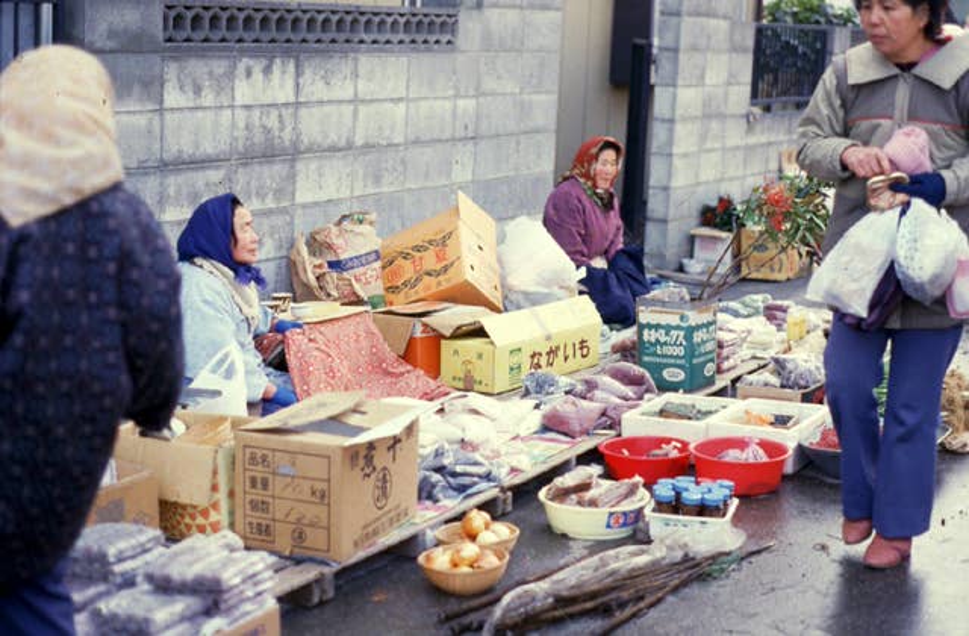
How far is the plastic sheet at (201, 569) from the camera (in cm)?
452.0
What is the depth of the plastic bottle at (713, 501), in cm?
594.5
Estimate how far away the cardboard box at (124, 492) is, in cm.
510.5
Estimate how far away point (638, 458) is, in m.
6.801
